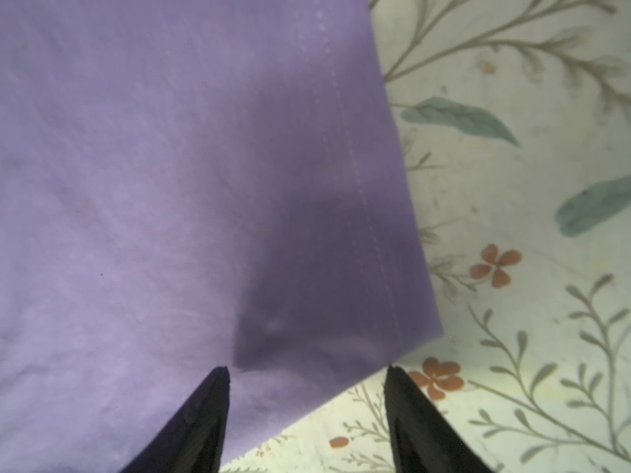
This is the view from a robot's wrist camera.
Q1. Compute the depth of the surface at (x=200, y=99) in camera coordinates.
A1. 8.4 cm

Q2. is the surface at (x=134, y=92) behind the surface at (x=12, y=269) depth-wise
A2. no

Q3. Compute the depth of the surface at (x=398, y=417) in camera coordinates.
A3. 9.1 cm

